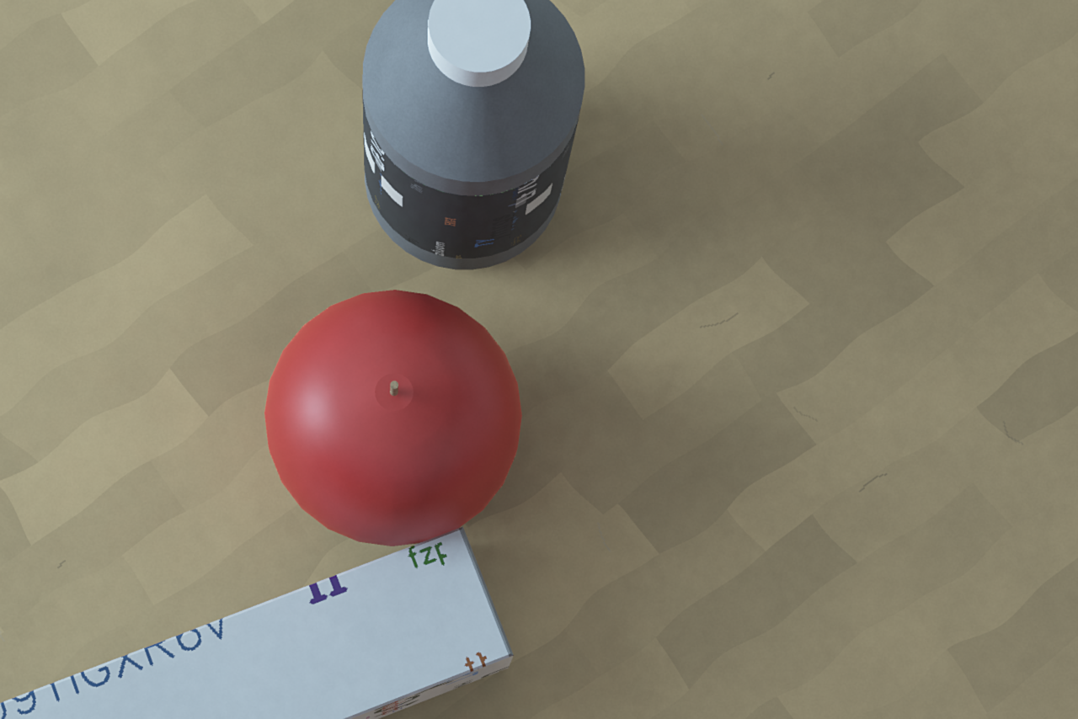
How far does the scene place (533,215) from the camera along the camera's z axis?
2.832 ft

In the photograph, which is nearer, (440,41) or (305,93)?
(440,41)

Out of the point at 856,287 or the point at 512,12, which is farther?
the point at 856,287

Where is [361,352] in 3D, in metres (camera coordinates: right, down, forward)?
(-0.055, -0.002, 0.814)

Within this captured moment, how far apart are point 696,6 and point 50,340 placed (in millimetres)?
256

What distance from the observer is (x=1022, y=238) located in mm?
914

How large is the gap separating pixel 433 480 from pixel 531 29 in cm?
14.3

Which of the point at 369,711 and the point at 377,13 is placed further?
the point at 377,13

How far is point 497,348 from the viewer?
0.84 metres

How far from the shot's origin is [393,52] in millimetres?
794

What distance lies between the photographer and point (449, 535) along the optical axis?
2.756ft

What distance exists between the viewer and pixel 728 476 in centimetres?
88.8

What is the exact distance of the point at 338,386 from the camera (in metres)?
0.81

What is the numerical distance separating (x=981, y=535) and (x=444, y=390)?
203 mm

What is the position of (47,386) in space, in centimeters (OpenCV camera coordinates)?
(-16.6, 0.9, 88.2)

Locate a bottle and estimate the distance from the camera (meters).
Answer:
(469,125), 0.785 meters

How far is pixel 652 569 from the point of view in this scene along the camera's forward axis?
0.88m

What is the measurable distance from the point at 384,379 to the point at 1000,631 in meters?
0.23
